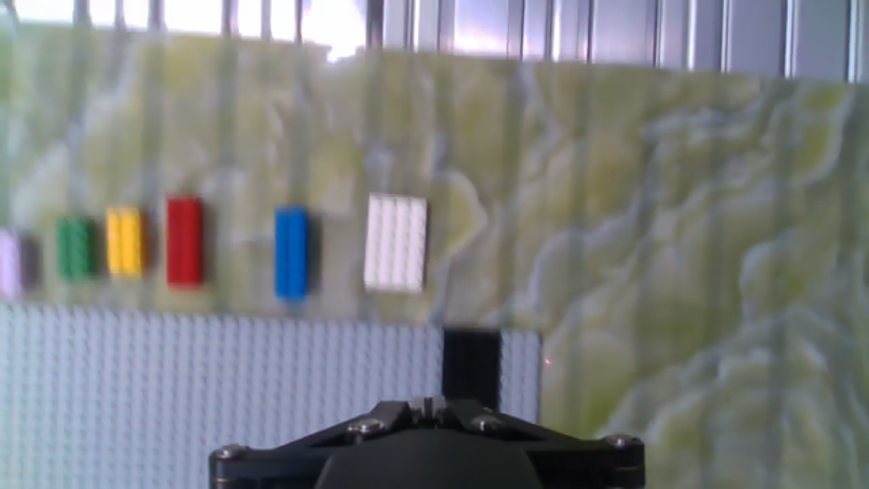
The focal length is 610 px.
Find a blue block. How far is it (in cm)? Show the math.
Position in the image: (291, 218)
Edge pixels: (290, 207), (290, 299)
Size in pixels = 299 - 207 = 92 px
Real size ≈ 5.0 cm
Depth = focal length · real size / size in pixels = 610 · 5.0 / 92 = 33.2 cm
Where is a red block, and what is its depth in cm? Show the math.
Position in the image: (182, 204)
Edge pixels: (184, 196), (184, 287)
Size in pixels = 287 - 196 = 91 px
Real size ≈ 4.9 cm
Depth = focal length · real size / size in pixels = 610 · 4.9 / 91 = 32.8 cm
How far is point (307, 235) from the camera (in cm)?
34.1
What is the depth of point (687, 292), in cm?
35.6
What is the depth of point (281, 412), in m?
0.341
